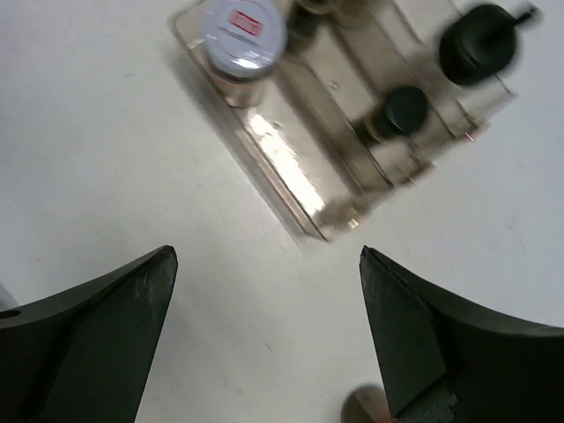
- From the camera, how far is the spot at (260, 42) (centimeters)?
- The camera is 25.3 cm from the spot at (260, 42).
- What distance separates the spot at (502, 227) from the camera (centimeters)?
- Depth: 40.5 cm.
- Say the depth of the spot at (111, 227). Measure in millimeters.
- Maybe 326 mm.
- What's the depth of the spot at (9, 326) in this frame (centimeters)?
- That's 6.3 cm.
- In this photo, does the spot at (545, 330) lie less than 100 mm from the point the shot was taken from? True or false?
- true
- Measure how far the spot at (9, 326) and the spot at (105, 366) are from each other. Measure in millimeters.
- Best guess: 33 mm.
